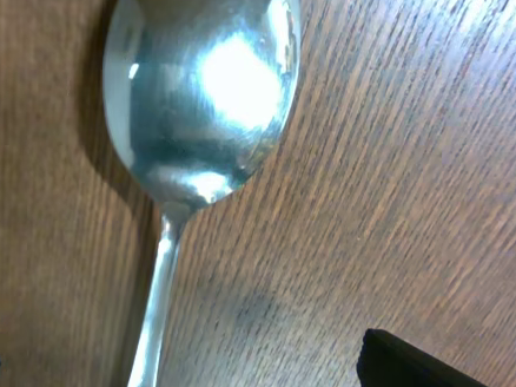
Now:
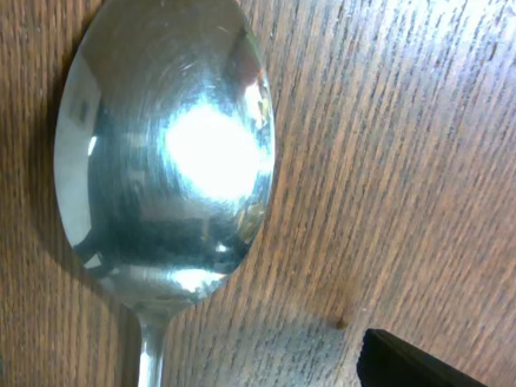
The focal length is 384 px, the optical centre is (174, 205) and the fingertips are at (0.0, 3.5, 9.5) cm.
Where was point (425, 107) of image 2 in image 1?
[437, 51]
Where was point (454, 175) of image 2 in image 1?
[454, 119]
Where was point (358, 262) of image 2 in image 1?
[358, 193]
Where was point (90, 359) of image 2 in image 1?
[109, 260]
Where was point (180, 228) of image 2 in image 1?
[202, 145]
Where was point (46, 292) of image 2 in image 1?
[78, 192]
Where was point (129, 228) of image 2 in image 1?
[160, 137]
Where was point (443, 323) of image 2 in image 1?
[427, 260]
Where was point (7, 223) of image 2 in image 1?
[51, 123]
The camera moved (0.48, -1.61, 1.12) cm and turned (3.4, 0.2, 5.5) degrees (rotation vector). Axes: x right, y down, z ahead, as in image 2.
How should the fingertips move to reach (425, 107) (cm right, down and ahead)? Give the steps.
Match in image 1: (437, 51)
Lens distortion: small
With the camera's turn undone = (437, 51) rotated by (-3.4, -0.2, -5.5) degrees = (414, 54)
Disparity in y = 54 - 107 = -53 px
Pixels from centre = 54 - 205 = -151 px
Depth = (focal length * move down - pixels from centre * move ahead) / disparity = (384 * (-1.61) - (-151) * 1.12) / (-53) = (-618.24 - (-169.12)) / (-53) = -449.12 / (-53) = 8.5 cm
Right of the camera = (x - centre x) * depth / focal length = (425 - 174) * 8.5 / 384 = 5.6 cm
Down from the camera = (y - centre y) * depth / focal length = (107 - 205) * 8.5 / 384 = -2.2 cm
Offset = (right, down, depth) - fingertips = (5.6, -2.2, 8.5) - (0.0, 3.5, 9.5) = (5.6, -5.7, -1.0) cm
Between the fingers? no
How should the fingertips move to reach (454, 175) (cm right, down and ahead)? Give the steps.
Match in image 1: (454, 119)
Lens distortion: small
With the camera's turn undone = (454, 119) rotated by (-3.4, -0.2, -5.5) degrees = (440, 117)
Disparity in y = 117 - 175 = -58 px
Pixels from centre = 117 - 205 = -88 px
Depth = (focal length * move down - pixels from centre * move ahead) / disparity = (384 * (-1.61) - (-88) * 1.12) / (-58) = (-618.24 - (-98.56)) / (-58) = -519.68 / (-58) = 9.0 cm
Right of the camera = (x - centre x) * depth / focal length = (454 - 174) * 9.0 / 384 = 6.6 cm
Down from the camera = (y - centre y) * depth / focal length = (175 - 205) * 9.0 / 384 = -0.7 cm
Offset = (right, down, depth) - fingertips = (6.6, -0.7, 9.0) - (0.0, 3.5, 9.5) = (6.6, -4.2, -0.5) cm
Between the fingers? no
